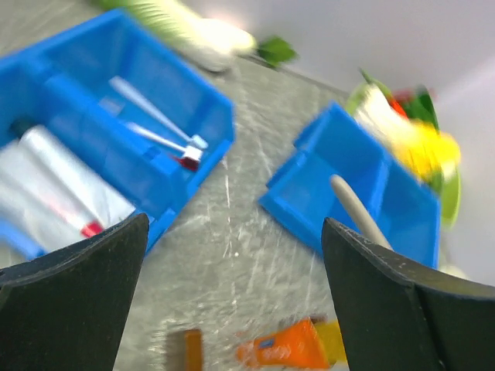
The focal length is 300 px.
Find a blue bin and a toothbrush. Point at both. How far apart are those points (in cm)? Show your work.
Blue bin: pixel (54, 81), depth ≈ 31.9 cm
Toothbrush: pixel (119, 84), depth ≈ 47.7 cm
Difference in the image plane ≈ 5.0 cm
Depth difference = 47.7 - 31.9 = 15.8 cm
Total distance = √(difference in the image plane² + depth difference²) = √(5.0² + 15.8²) = 16.6 cm
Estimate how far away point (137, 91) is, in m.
0.484
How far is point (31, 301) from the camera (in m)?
0.069
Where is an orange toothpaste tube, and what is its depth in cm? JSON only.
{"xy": [295, 347], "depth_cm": 29.1}
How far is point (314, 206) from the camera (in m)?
0.579
